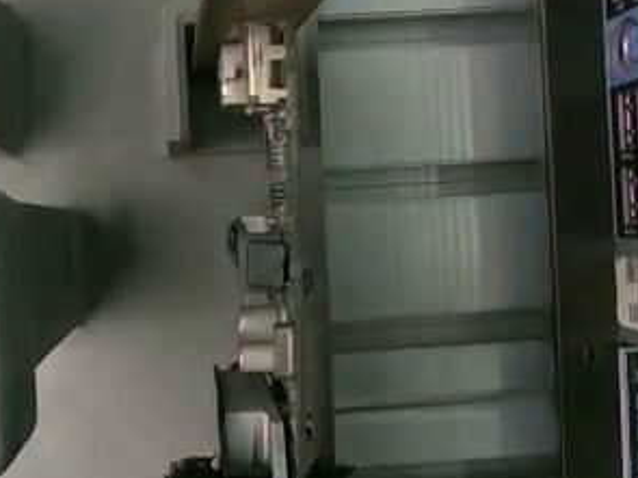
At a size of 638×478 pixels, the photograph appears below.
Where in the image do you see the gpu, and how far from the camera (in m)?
(280, 256), 0.148 m

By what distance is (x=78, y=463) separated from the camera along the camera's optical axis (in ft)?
0.695

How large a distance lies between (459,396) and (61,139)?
4.88 inches

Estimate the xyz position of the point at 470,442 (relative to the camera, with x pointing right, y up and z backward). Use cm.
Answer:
(4.0, -5.4, -23.3)

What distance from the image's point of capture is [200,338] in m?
0.216

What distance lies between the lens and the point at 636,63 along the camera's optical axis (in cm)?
20.5

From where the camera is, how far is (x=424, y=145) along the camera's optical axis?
228mm

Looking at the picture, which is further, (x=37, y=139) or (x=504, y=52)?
(x=504, y=52)

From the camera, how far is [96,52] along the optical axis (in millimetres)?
211

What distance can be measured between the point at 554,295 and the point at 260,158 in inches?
3.20

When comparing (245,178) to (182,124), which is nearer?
(182,124)

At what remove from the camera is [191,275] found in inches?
8.47

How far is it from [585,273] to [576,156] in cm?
2.9

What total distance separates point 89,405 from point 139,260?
0.129 ft

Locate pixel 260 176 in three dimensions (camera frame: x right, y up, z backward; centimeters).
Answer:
(-1.5, 1.6, -21.7)

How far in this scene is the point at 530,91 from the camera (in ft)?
0.756

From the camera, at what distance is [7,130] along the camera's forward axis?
19.1 cm
